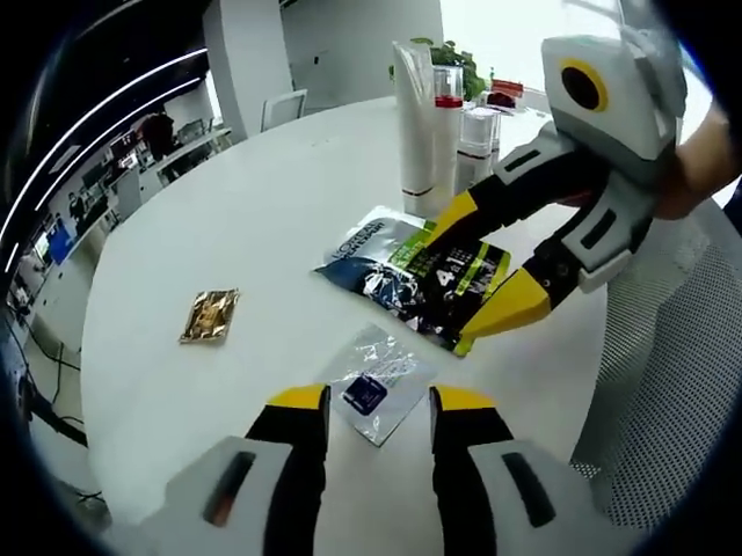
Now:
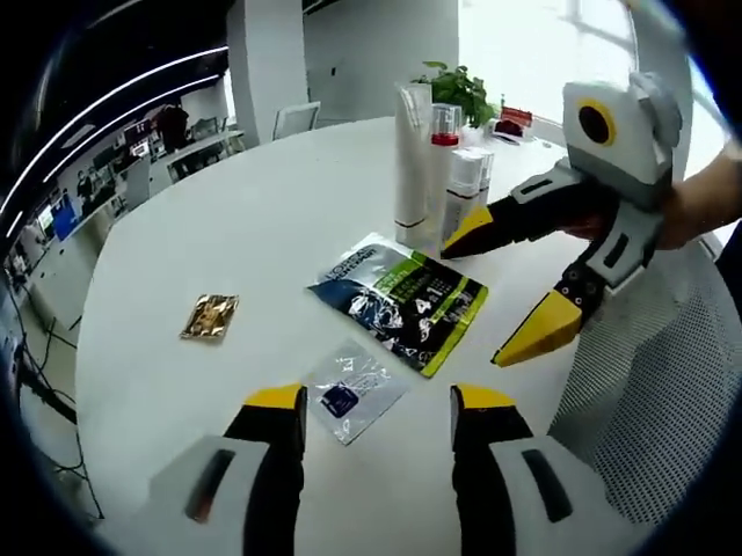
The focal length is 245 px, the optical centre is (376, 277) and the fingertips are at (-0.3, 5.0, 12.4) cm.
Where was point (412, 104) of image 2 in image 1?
[413, 66]
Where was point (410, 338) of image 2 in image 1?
[436, 315]
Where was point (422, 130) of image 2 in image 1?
[425, 92]
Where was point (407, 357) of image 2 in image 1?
[435, 336]
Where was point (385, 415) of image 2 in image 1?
[418, 406]
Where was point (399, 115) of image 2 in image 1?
[400, 77]
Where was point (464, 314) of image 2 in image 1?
[490, 283]
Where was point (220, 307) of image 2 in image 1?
[219, 303]
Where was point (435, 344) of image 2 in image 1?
[464, 319]
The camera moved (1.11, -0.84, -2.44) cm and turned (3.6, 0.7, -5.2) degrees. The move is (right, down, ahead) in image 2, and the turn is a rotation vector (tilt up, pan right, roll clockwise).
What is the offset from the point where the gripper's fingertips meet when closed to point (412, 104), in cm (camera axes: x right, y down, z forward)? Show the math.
Same point in image 1: (413, 66)
Lens distortion: too large to triangulate
Depth: about 18.3 cm
Right of the camera: about 3.3 cm
Down from the camera: about -15.8 cm
Offset = (right, down, depth) - fingertips = (3.3, -15.8, 18.3) - (-0.3, 5.0, 12.4) = (3.6, -20.8, 5.9) cm
Would closing now pinch that exact spot? no
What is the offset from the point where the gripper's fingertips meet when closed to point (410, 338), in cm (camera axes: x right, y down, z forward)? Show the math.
Same point in image 1: (436, 315)
Lens distortion: small
Corrected for the turn = (436, 315) rotated by (-3.6, -0.7, 5.2) degrees = (429, 336)
Disparity in x = 429 - 410 = 19 px
Pixels from centre = 429 - 376 = 53 px
Depth = (focal length * move right - pixels from centre * move ahead) / disparity = (245 * 1.11 - 53 * (-2.44)) / 19 = (271.95 - (-129.32)) / 19 = 401.27 / 19 = 21.1 cm
Right of the camera: about 3.1 cm
Down from the camera: about 5.5 cm
Offset = (right, down, depth) - fingertips = (3.1, 5.5, 21.1) - (-0.3, 5.0, 12.4) = (3.4, 0.5, 8.7) cm
Would closing now pinch that exact spot? no
